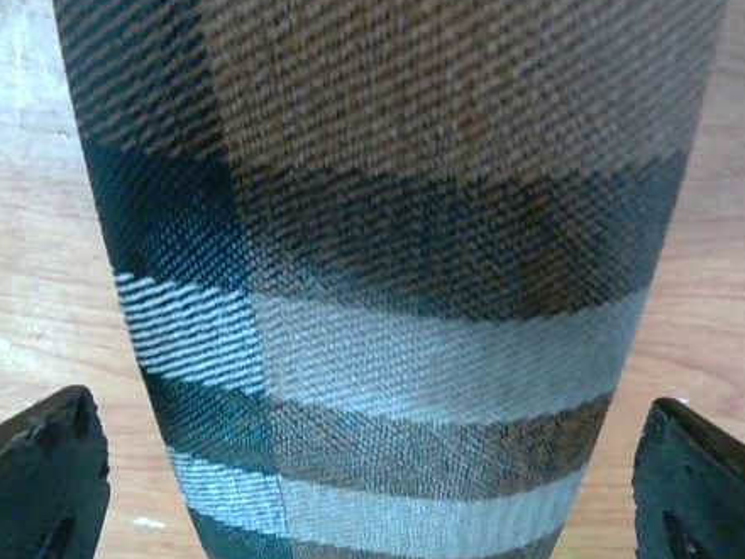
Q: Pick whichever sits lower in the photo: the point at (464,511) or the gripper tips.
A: the point at (464,511)
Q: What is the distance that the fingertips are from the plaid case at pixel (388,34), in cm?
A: 6.3cm
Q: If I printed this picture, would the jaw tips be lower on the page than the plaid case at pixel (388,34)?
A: yes
